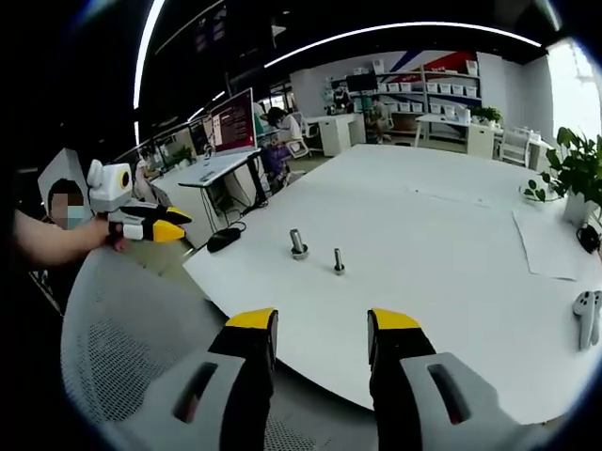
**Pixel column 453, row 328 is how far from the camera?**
211 mm

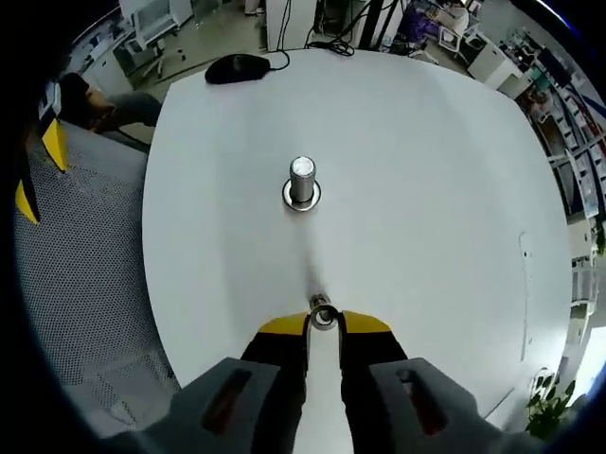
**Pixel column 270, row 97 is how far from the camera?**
231 mm

